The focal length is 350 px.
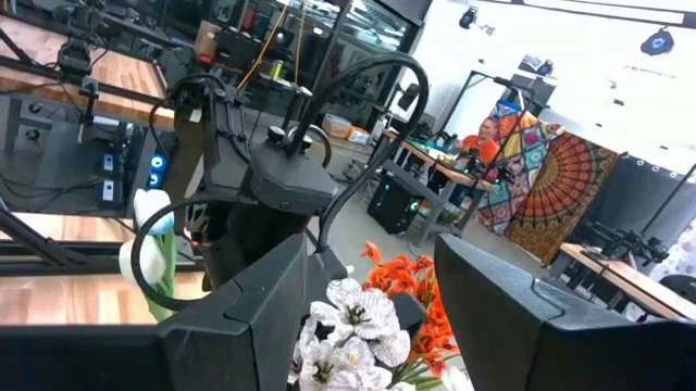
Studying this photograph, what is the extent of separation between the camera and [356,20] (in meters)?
5.014

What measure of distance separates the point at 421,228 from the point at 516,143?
200.1 cm

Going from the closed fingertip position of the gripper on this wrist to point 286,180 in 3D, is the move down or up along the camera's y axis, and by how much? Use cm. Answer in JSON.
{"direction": "up", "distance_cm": 2.6}

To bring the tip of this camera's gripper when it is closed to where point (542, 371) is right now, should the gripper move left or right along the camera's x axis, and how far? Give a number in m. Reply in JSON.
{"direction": "right", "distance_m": 0.023}

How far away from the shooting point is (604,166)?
407.3 centimetres

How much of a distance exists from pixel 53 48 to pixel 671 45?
17.594 feet

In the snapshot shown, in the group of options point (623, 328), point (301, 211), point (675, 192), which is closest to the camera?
point (623, 328)

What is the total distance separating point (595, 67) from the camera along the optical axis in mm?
4269

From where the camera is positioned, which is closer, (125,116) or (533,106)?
(125,116)

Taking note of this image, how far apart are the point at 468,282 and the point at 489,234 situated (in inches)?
201.30

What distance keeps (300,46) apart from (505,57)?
2858mm

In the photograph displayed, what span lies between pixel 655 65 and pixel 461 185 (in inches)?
101.74

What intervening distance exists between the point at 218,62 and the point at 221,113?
153.92 inches

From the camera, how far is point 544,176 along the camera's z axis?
4.564 meters

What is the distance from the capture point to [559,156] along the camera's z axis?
4450mm

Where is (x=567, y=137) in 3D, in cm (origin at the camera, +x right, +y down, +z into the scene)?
(277.6, -68.3, 440.4)

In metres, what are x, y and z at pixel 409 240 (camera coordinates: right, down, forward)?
(0.676, 0.521, 3.779)

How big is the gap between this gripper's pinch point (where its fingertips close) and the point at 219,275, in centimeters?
19.9

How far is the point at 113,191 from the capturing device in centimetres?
187.0

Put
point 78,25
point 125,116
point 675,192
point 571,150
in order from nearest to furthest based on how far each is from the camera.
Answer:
point 125,116 → point 78,25 → point 675,192 → point 571,150

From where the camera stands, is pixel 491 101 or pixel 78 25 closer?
pixel 78 25

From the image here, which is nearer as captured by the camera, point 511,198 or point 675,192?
point 675,192

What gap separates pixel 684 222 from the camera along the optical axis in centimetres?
292.4

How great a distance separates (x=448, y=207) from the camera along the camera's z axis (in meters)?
3.696

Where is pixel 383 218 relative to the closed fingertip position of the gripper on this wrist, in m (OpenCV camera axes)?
(0.391, 0.273, 3.711)

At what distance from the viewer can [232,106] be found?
1.375 ft

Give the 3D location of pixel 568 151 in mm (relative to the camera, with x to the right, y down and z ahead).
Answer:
(2778, -503, 4387)
